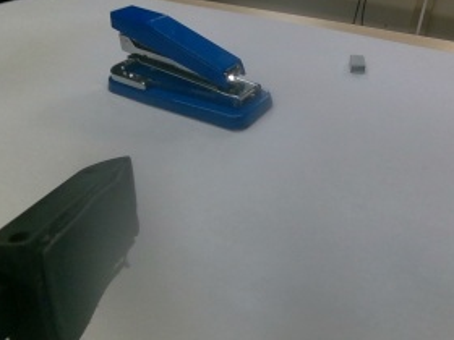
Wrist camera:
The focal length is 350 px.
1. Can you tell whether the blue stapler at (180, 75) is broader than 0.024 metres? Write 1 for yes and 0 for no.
1
